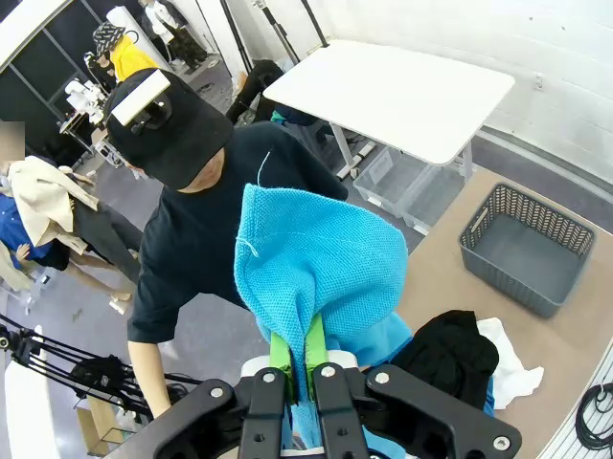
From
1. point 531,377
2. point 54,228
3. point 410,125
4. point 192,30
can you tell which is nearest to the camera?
point 531,377

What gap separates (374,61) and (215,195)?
127.3 centimetres

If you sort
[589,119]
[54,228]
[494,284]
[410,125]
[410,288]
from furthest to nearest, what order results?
[54,228]
[589,119]
[410,125]
[410,288]
[494,284]

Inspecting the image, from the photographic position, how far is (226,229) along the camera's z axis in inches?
26.41

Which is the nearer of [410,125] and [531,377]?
[531,377]

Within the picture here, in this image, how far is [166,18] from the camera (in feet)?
13.886

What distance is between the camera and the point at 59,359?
259.3cm

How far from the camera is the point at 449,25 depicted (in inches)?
64.72

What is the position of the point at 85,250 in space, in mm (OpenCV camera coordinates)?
(-1673, 147, 2281)

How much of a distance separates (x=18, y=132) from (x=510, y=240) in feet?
20.769

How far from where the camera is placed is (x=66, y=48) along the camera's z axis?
426.4 centimetres

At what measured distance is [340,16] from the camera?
7.512ft

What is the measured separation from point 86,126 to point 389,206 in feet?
17.979

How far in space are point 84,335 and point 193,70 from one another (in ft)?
13.841

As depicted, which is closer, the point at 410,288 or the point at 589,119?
the point at 410,288

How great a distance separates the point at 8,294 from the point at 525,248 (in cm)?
602.8

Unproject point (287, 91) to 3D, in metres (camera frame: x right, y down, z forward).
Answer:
(-0.087, -0.721, 1.691)

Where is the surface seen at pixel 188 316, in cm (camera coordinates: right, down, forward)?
(-83.1, 61.5, 232.8)

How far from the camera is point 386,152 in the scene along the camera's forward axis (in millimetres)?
2189

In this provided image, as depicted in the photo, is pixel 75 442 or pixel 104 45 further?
pixel 75 442

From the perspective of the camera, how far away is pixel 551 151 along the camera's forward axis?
171.8 centimetres

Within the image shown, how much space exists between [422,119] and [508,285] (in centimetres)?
73.4

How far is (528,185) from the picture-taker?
69.73 inches
